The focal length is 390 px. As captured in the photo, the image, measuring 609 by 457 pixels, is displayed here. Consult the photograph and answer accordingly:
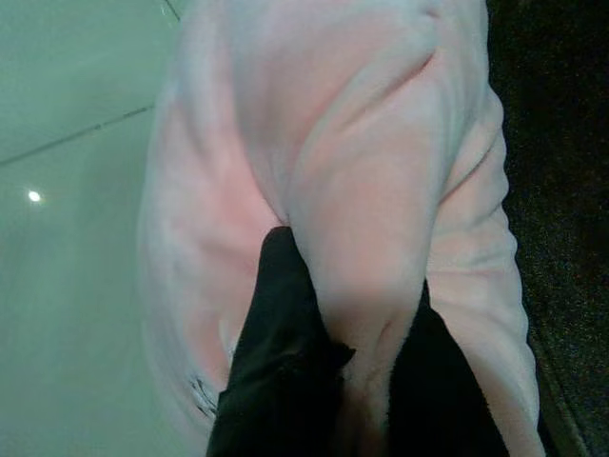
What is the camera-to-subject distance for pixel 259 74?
0.316 ft

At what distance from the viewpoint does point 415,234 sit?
0.061m

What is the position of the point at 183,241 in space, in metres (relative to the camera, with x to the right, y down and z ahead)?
(-0.038, 0.005, 0.119)

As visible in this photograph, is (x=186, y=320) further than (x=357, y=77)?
Yes

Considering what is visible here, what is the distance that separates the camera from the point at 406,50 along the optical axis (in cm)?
7.7

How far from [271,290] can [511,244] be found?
0.094 meters

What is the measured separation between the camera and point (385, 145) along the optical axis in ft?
0.221

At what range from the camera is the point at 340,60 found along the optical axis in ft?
0.259

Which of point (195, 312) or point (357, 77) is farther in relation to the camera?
point (195, 312)

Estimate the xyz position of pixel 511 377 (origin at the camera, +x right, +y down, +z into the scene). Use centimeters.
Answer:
(5.2, 3.9, 9.9)

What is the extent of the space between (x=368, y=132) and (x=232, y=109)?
0.054 m

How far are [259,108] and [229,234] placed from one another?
3.6 centimetres

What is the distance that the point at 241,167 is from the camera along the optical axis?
0.112m

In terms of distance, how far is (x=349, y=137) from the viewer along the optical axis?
0.231ft

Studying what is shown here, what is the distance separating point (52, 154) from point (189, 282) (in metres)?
0.486

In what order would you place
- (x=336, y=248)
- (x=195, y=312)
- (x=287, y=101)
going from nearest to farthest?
(x=336, y=248) → (x=287, y=101) → (x=195, y=312)

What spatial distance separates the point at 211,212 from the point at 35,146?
508 mm

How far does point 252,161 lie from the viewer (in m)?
0.108

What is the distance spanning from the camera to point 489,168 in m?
0.124

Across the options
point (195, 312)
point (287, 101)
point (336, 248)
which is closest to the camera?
point (336, 248)

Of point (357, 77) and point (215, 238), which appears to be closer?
point (357, 77)

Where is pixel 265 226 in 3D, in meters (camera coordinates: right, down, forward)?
(-0.011, 0.001, 0.106)

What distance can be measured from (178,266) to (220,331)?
2.5 centimetres
